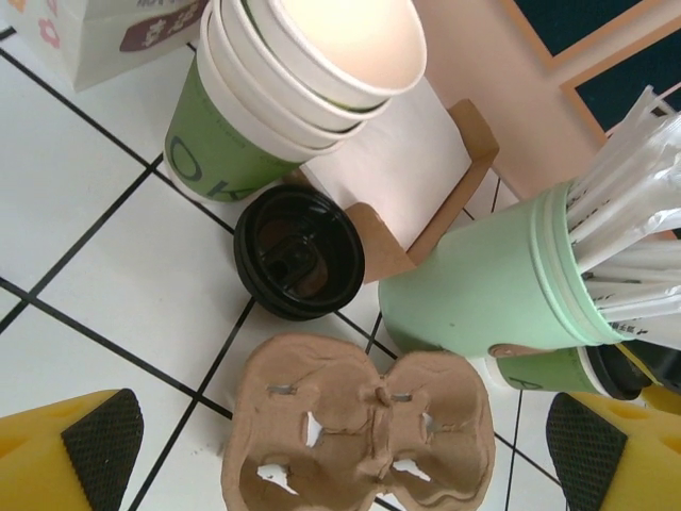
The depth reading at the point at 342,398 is 0.275 meters.
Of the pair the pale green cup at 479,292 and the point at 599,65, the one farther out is the point at 599,65.
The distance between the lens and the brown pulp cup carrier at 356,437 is 0.267 meters.
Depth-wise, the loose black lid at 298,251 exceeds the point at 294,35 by 0.142 meters.
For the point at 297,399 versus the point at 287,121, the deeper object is the point at 297,399.
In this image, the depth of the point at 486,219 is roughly 0.306 meters.
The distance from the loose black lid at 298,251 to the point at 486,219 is 0.139 meters.
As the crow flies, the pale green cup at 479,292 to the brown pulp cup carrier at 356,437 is 0.123 meters.
